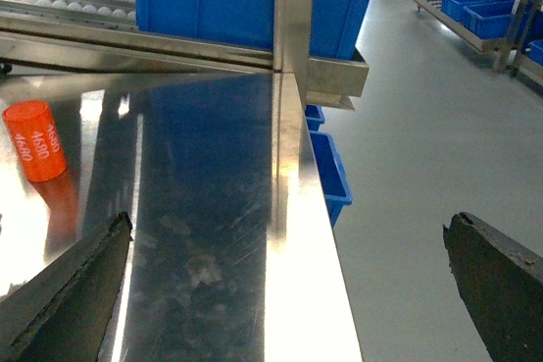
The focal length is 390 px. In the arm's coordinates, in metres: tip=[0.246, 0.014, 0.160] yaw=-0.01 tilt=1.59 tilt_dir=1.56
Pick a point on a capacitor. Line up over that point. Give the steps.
Capacitor: at (35, 141)
Spot straight below the gripper: below the image
Gap right in the image ≈ -0.243 m
Gap up in the image ≈ 0.284 m
Image right, in the arm's axes = (cos(yaw), sin(yaw)) = (cos(-0.01), sin(-0.01)) = (1.000, -0.010)
Image up, in the arm's axes = (-sin(yaw), cos(yaw)) = (0.010, 1.000)
Move = gap right × image right + gap up × image up = -0.243 × (1.000, -0.010) + 0.284 × (0.010, 1.000) = (-0.240, 0.286) m
Target = tip + move = (0.246, 0.014) + (-0.240, 0.286) = (0.006, 0.300) m
Length of the move = √((-0.240)² + 0.286²) = 0.373 m
Lined up before the move (within 0.02 m)? 0.373 ≥ 0.02, so no
